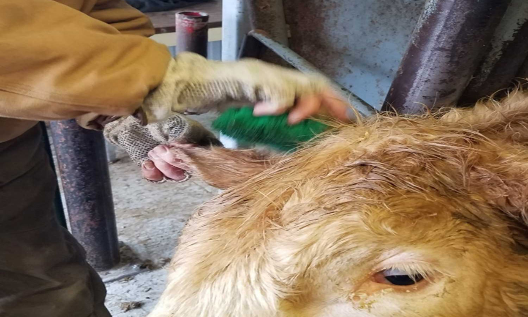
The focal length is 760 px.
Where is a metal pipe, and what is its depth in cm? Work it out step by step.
Pixel: (87, 190)
Endpoints: (70, 120), (106, 269)
Size in pixels = √((106 − 70)² + (269 − 120)²) = 153 px
Real size ≈ 38.3 cm
Depth = focal length × real size / size in pixels = 760 × 38.3 / 153 = 190.2 cm
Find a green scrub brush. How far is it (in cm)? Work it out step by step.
Pixel: (266, 129)
Endpoints: (213, 122), (323, 131)
Size in pixels = √((323 − 213)² + (131 − 122)²) = 110 px
Real size ≈ 15.9 cm
Depth = focal length × real size / size in pixels = 760 × 15.9 / 110 = 109.9 cm
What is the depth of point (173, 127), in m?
1.366
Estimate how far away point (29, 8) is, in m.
0.993
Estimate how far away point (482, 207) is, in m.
1.020
